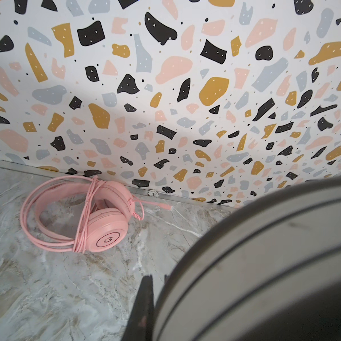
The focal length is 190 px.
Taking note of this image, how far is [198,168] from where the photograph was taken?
0.600 metres

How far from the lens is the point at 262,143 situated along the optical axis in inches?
22.38

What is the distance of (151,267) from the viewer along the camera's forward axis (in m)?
0.455

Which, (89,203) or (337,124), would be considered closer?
(89,203)

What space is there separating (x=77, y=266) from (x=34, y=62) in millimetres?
368

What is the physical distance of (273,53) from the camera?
39.7cm

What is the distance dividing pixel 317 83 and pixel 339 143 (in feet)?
0.861

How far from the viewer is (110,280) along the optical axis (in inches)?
15.52

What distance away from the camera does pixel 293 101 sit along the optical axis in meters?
0.483

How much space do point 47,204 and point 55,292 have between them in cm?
17.9

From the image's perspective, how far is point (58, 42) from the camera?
0.318m

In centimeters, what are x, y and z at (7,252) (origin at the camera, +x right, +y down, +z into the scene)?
(-30.8, 14.5, 33.9)

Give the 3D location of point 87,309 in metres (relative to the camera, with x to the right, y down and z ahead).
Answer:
(-0.159, 0.247, 0.346)

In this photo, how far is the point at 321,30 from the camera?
0.383 meters

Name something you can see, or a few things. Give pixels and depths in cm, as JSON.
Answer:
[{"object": "pink headphones", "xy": [105, 225], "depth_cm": 36.1}]

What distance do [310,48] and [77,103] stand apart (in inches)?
18.83

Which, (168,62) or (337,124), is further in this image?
(337,124)
